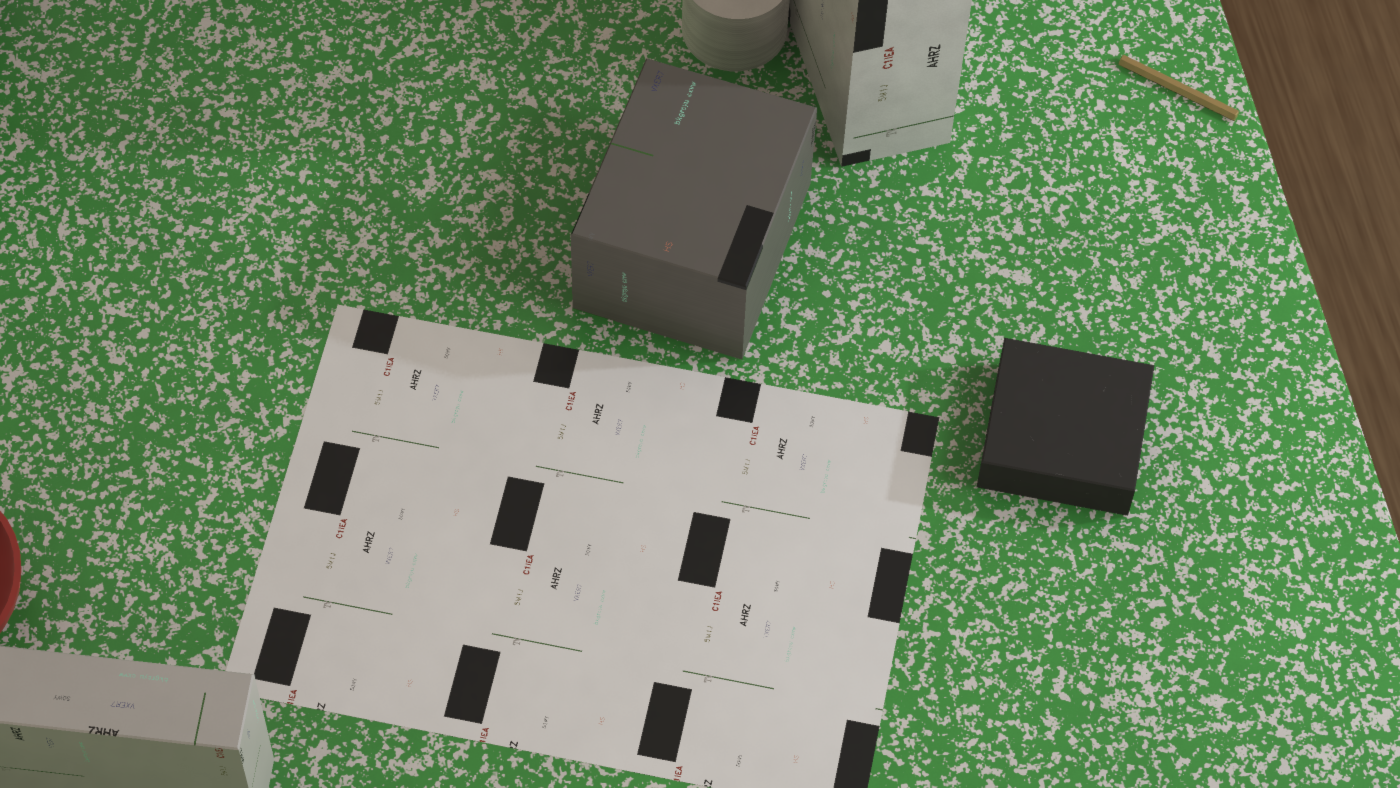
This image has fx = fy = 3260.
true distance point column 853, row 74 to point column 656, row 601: 0.27 metres.
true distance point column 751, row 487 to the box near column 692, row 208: 0.13 metres.
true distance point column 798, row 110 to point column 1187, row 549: 0.28 metres.
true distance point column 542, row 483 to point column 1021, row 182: 0.29 metres.
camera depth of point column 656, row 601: 1.51 metres.
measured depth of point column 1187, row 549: 1.53 metres.
